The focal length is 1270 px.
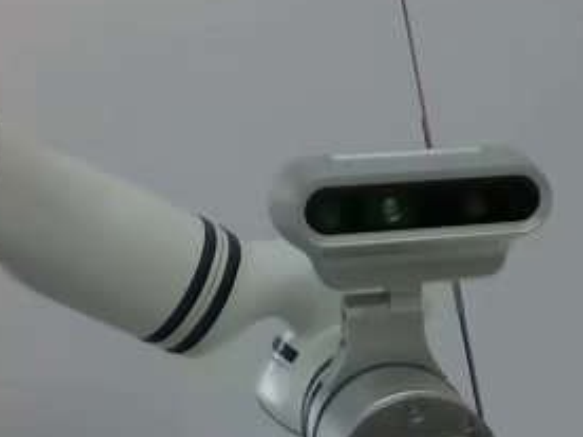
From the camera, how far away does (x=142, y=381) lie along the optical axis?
0.844 metres

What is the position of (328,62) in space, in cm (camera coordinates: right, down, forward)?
(2.5, -10.3, 85.5)

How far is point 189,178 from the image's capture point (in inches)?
33.54

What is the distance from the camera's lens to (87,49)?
33.56 inches

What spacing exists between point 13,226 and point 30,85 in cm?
38.2

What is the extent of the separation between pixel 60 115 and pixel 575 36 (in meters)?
0.342

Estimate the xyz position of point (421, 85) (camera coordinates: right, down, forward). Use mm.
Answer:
(87, -89, 856)

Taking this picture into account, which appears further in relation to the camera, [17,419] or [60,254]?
[17,419]

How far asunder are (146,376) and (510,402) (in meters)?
0.242

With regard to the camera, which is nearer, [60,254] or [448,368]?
[60,254]

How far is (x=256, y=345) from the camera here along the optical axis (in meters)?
0.845

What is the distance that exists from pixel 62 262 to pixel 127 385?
35.7 cm

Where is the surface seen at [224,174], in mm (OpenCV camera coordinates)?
(-43, -29, 853)

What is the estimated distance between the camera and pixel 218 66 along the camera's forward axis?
0.854m

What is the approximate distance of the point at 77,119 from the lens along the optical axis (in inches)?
33.53

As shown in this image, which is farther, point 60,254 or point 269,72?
point 269,72

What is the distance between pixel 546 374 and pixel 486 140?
0.541ft

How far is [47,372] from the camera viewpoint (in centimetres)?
84.3

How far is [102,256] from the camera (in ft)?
1.653

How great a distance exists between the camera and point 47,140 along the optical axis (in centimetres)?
85.1

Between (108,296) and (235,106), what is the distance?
0.359 metres
